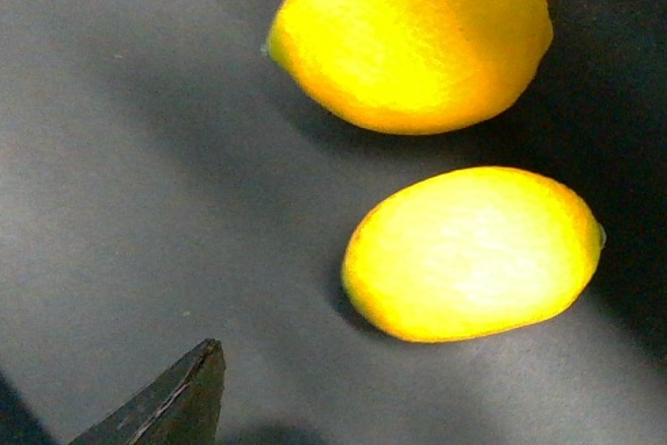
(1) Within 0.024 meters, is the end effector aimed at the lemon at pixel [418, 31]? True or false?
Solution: False.
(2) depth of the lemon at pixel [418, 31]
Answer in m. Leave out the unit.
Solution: 0.152
